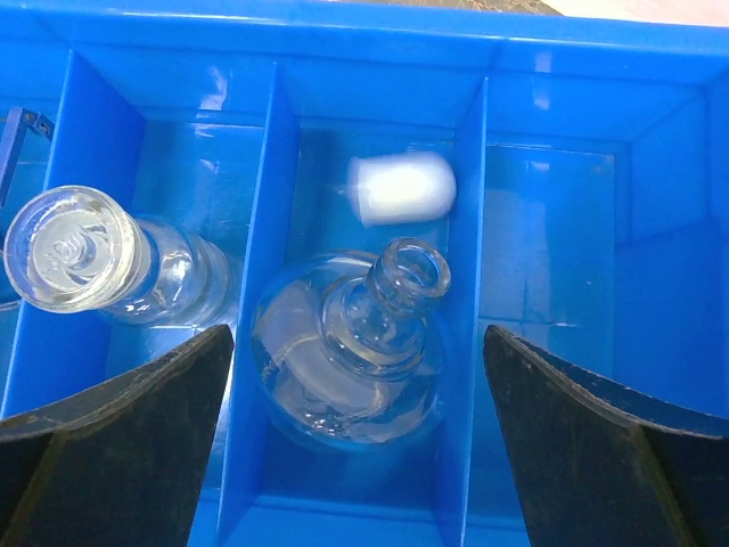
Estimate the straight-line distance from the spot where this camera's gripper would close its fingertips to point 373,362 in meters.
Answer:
0.01

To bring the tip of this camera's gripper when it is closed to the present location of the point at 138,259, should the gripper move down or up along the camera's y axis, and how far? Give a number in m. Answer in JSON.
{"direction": "up", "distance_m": 0.025}

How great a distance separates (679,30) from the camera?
0.15 metres

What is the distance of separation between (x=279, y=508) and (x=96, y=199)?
0.466ft

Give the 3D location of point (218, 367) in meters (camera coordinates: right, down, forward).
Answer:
(-0.044, 0.028, 0.136)

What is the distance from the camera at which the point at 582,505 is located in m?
0.08

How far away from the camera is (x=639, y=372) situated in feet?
0.64

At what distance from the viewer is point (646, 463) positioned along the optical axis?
6.5 cm

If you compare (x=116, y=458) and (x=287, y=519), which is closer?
(x=116, y=458)

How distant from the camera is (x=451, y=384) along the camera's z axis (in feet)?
0.57

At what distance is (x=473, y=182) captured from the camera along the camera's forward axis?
0.18 metres

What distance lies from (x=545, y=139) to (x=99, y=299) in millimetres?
200

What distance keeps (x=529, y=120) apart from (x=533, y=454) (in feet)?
0.49

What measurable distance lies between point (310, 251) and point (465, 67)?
0.348ft

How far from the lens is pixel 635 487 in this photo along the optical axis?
6.8 cm

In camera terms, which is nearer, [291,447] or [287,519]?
[287,519]

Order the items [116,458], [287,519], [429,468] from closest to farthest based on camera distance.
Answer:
[116,458] < [287,519] < [429,468]

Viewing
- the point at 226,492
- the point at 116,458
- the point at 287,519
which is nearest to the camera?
the point at 116,458

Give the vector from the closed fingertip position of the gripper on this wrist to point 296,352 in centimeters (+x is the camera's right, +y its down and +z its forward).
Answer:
(-2.1, 0.7, 0.9)

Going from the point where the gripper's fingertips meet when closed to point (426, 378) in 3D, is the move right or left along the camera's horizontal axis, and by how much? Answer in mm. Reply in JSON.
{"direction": "right", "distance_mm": 26}

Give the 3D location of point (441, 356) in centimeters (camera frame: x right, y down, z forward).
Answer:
(3.0, 3.1, 17.0)

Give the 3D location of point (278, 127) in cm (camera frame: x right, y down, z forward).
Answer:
(-3.4, -6.0, 18.2)

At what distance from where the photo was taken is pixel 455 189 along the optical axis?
0.21 m

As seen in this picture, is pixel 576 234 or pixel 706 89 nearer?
pixel 706 89

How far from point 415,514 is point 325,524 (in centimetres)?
4.1

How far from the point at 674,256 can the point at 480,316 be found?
84 mm

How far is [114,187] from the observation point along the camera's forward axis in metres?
0.21
